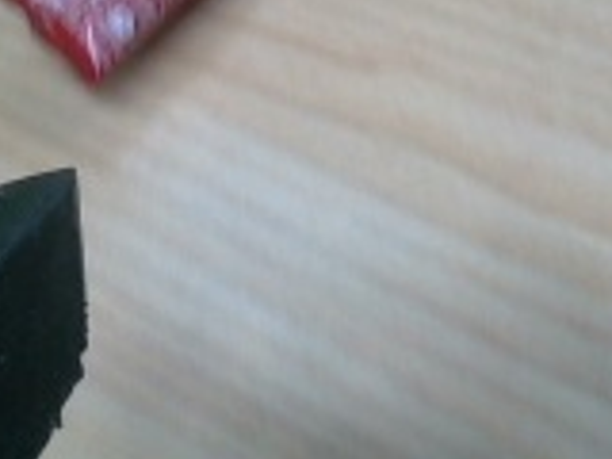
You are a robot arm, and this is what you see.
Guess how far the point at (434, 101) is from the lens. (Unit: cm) It's roughly 16.6 centimeters from the lens.
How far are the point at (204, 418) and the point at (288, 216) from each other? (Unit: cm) Estimated: 4.0 centimeters.
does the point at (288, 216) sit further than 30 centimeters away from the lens no
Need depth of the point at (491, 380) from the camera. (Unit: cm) About 13.5 centimeters from the camera.
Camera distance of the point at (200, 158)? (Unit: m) It's about 0.159 meters away.
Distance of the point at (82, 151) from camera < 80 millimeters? no
